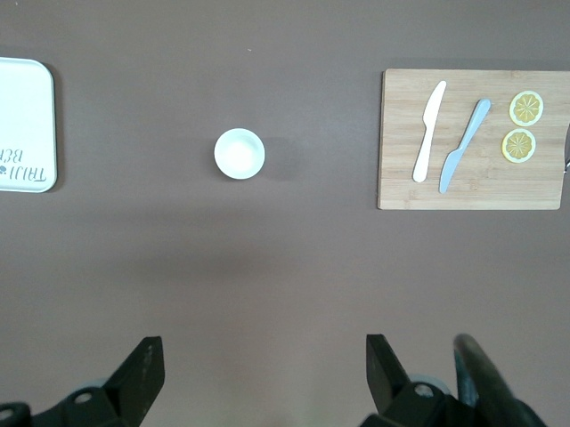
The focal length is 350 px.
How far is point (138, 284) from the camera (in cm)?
63.1
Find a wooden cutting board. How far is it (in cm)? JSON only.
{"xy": [487, 181], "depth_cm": 60.6}
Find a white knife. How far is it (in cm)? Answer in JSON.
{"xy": [432, 108], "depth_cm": 58.0}
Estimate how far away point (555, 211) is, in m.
0.624
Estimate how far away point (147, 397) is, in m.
0.132
